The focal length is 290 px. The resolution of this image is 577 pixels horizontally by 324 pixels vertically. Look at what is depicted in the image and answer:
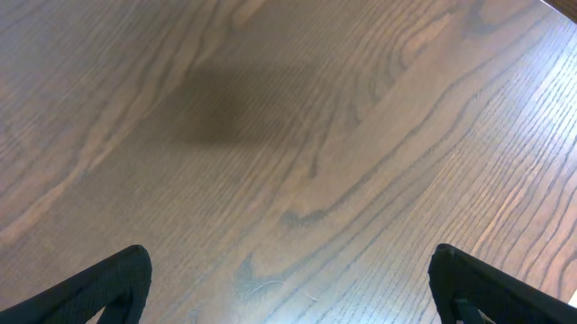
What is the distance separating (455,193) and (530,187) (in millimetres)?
83

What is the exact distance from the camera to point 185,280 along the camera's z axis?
28.2 cm

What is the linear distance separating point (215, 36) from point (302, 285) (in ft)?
0.946

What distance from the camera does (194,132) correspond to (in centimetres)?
31.3

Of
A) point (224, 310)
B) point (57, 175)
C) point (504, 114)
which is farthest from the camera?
point (504, 114)

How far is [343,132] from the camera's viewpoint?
1.040ft

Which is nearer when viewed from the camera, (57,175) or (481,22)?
(57,175)

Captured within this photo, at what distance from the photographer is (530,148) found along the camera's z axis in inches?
12.53

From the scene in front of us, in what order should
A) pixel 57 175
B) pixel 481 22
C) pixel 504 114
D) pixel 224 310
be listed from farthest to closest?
pixel 481 22
pixel 504 114
pixel 57 175
pixel 224 310

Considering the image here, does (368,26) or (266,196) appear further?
(368,26)

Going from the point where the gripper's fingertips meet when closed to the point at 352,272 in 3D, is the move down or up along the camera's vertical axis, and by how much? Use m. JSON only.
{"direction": "down", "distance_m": 0.075}

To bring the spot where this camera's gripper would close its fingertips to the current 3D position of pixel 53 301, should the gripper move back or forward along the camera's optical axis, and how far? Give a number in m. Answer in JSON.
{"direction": "back", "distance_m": 0.033}

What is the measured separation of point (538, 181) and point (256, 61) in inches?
13.15

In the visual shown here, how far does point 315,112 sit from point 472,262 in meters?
0.257

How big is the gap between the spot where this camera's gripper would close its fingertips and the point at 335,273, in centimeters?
21.3

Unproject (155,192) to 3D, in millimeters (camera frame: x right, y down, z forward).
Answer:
(-134, 32, 299)

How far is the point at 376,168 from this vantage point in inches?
12.19

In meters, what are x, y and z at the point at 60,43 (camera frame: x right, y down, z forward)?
(-0.257, -0.134, 0.331)

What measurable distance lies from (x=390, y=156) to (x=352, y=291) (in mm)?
144

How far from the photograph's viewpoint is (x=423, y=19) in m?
0.349

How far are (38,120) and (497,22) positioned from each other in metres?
0.538

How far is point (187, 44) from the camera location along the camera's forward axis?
334mm

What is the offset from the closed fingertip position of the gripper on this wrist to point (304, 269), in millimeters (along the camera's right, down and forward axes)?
(18, 72, 192)

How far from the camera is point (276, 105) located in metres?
0.321

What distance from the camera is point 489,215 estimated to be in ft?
0.992

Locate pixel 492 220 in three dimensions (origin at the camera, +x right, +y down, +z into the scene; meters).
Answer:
(0.215, 0.062, 0.301)
